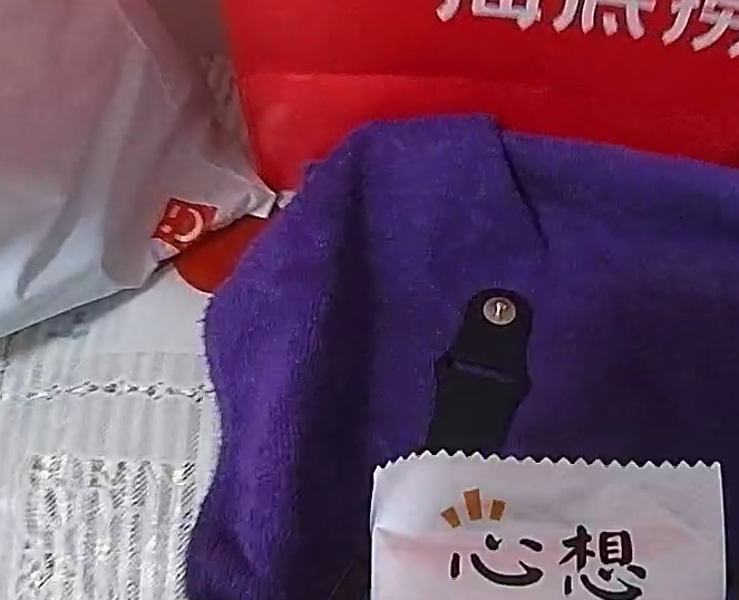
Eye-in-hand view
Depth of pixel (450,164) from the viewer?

210 millimetres

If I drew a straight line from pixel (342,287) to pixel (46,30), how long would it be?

115 millimetres

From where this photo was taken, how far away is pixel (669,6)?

171 millimetres

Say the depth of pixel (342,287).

193 millimetres

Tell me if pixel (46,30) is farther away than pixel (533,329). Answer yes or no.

No

